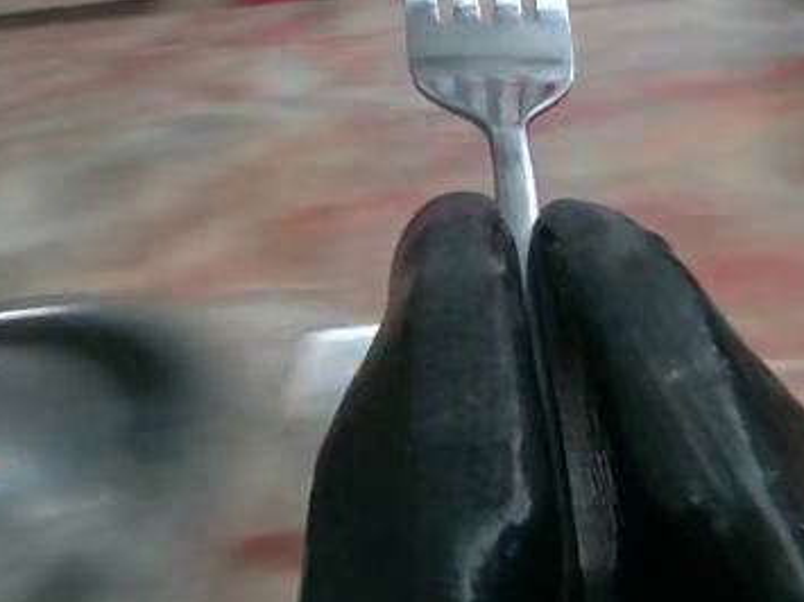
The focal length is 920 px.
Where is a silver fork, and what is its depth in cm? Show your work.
Position in the image: (494, 64)
Edges: (409, 42), (569, 29)
Span in the image = sqrt((569 - 409)^2 + (42 - 29)^2) = 161 px
True span: about 2.3 cm
Depth = focal length * true span / span in the image = 920 * 2.3 / 161 = 13.1 cm
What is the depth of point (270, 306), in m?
0.370
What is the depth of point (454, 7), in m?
0.132
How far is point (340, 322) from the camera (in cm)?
35.0
